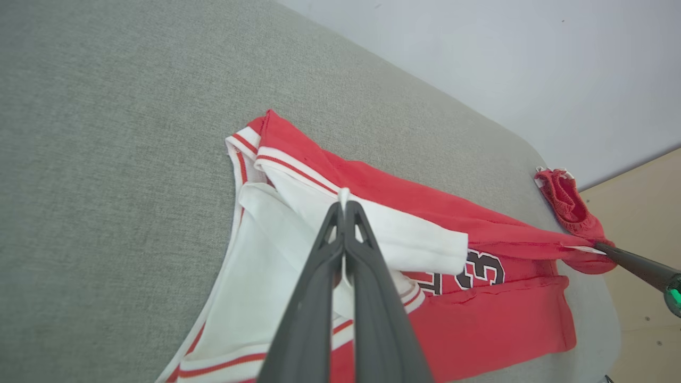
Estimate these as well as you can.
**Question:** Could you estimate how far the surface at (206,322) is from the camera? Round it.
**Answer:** 5 inches or so.

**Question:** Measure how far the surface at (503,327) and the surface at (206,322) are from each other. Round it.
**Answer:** It's about 10 inches.

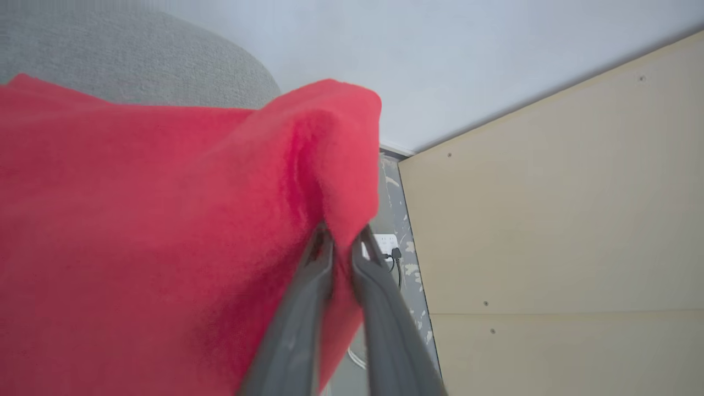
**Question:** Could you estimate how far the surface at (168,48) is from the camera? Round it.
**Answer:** 8 inches or so.

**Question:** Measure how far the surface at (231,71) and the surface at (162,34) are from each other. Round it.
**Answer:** It's about 2 inches.

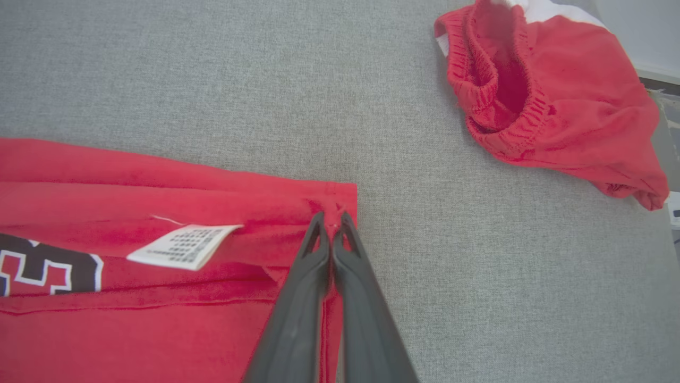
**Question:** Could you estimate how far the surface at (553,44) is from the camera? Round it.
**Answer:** 7 inches or so.

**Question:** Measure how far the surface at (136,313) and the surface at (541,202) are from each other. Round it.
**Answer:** It's about 10 inches.

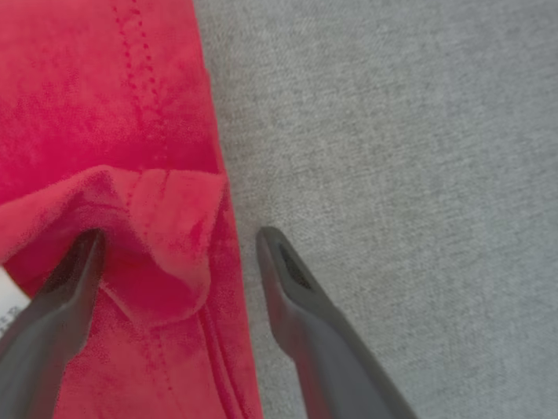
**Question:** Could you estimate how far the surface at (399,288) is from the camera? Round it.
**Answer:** 4 inches or so.

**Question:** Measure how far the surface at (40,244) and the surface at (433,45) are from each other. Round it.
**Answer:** It's about 4 inches.

